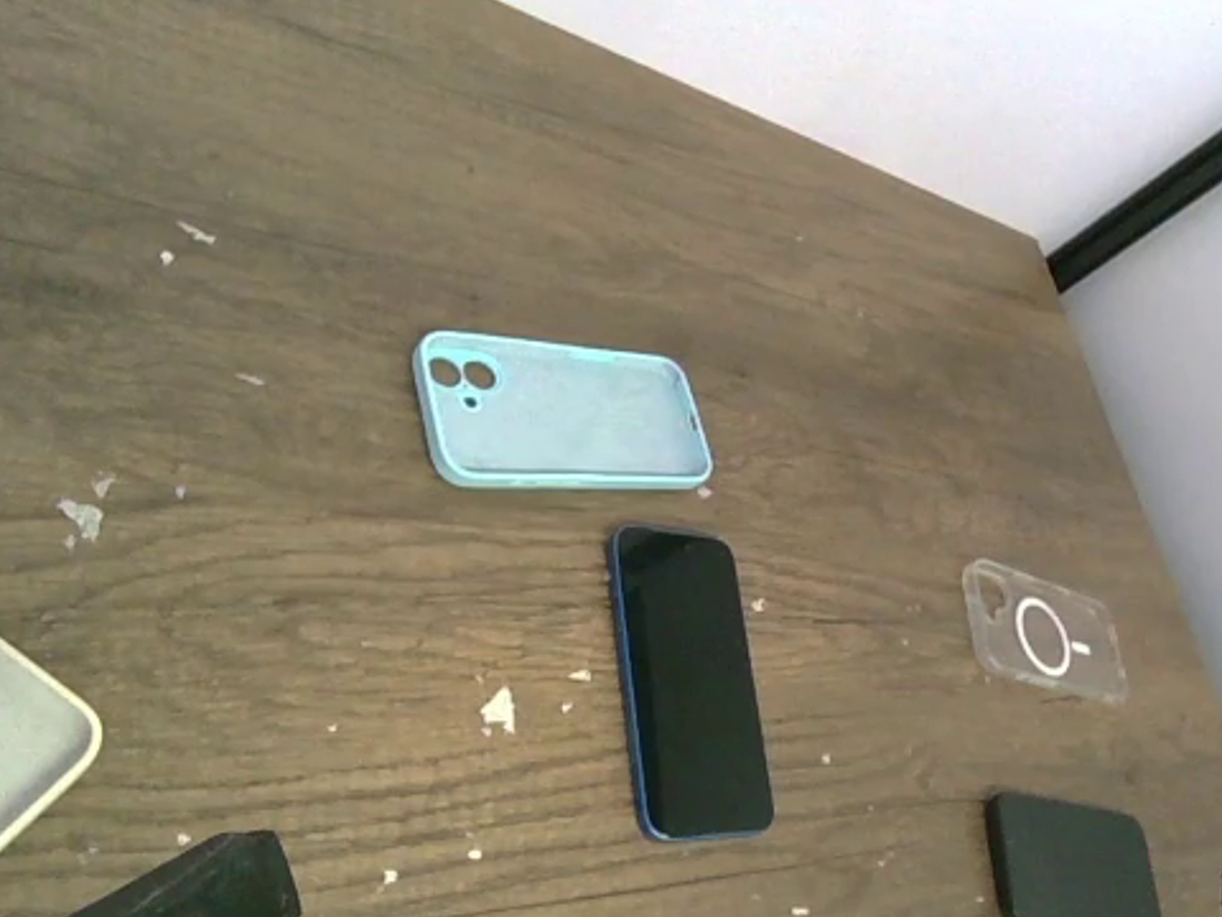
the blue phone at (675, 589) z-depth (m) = 0.482
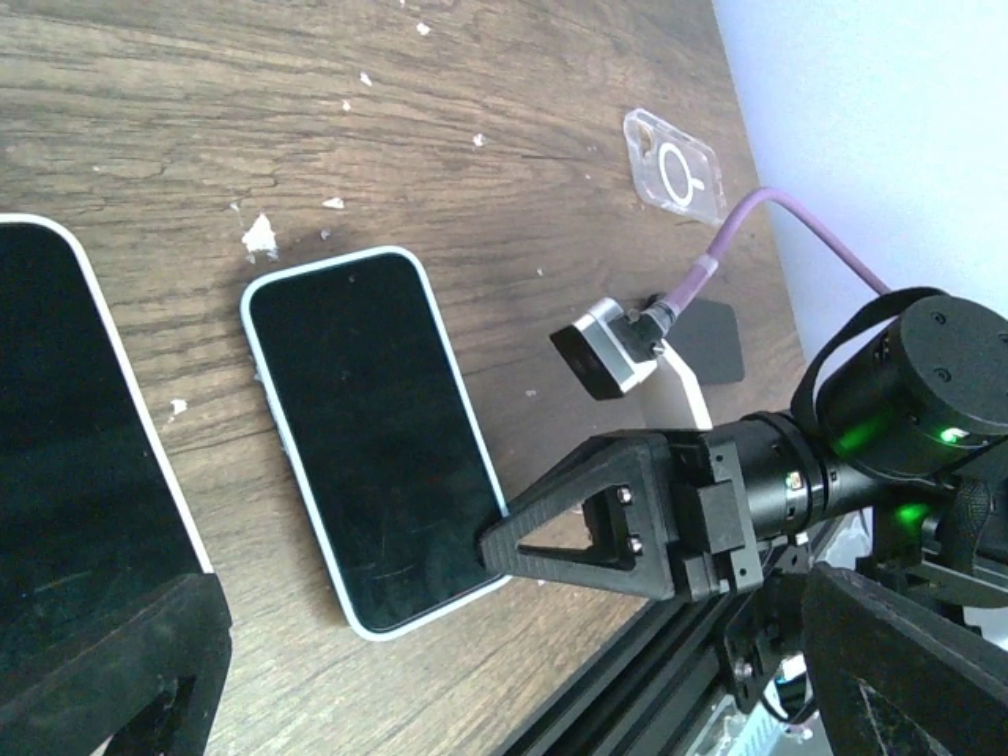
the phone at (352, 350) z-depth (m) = 0.248
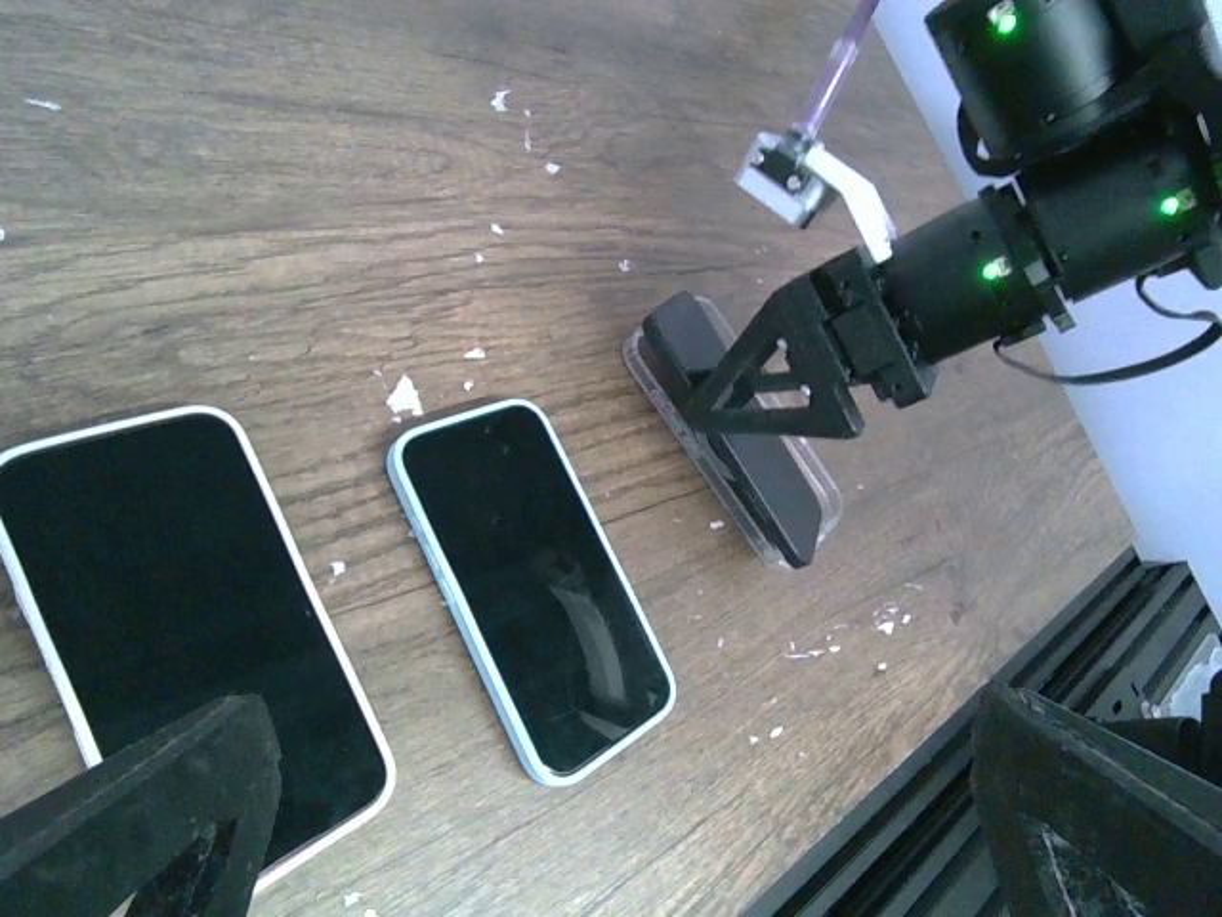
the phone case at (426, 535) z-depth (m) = 0.287
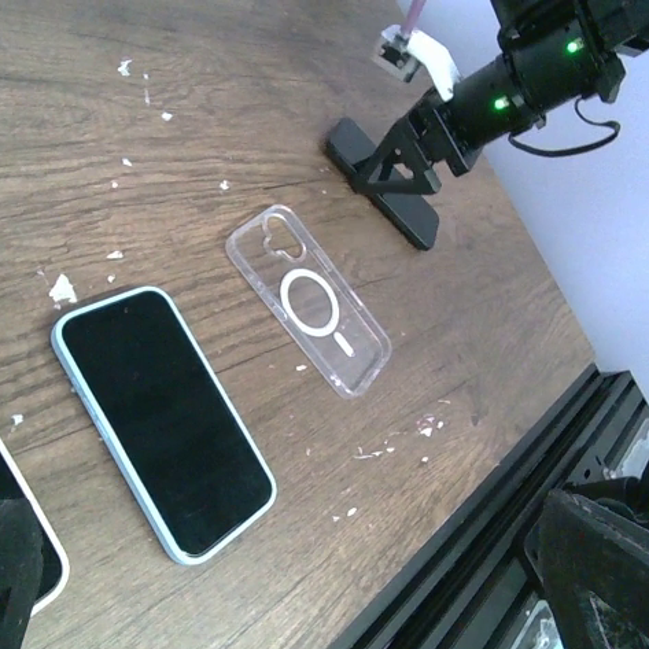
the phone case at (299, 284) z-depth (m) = 0.418
